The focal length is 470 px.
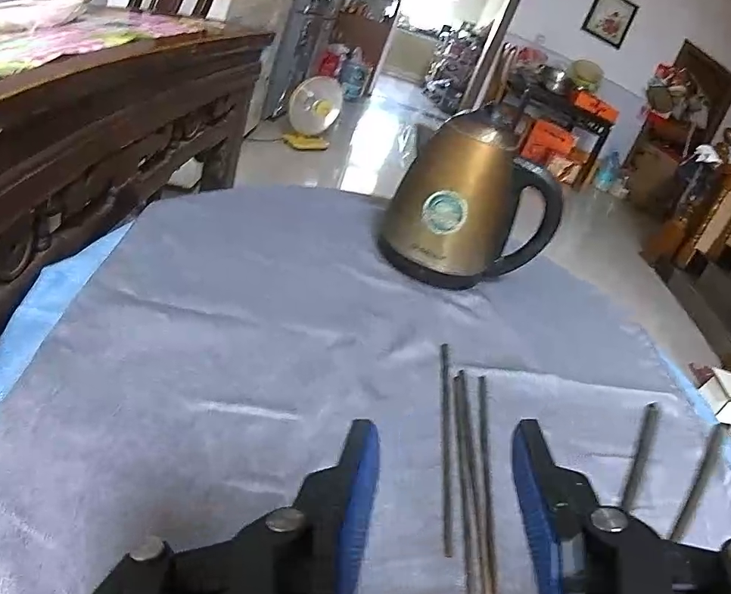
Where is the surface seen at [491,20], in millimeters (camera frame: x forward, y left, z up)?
(4102, -1196, 2907)

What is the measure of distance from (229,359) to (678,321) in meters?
2.801

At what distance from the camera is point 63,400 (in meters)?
0.307

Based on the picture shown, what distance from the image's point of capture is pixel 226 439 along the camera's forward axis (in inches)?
13.28

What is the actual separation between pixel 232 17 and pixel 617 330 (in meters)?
1.702

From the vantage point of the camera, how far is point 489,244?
0.592 metres

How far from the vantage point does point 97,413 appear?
0.313m

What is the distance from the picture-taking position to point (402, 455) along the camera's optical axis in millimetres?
373

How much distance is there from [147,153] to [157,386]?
36.9cm

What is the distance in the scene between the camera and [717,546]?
33.7 centimetres

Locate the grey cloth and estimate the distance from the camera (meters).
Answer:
[231, 325], 0.438 meters

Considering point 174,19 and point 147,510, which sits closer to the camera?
point 147,510

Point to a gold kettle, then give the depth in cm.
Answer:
(465,204), 55.1 cm

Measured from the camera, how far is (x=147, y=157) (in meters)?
0.580

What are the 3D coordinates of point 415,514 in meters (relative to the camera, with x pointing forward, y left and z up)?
(0.327, -0.034, -0.167)

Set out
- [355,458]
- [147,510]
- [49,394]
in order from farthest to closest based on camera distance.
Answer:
[49,394], [147,510], [355,458]

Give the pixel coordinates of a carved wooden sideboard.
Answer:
[26,159]

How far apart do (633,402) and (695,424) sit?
117 mm

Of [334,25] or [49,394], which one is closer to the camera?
[49,394]

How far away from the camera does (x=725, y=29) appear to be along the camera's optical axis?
3.359 m
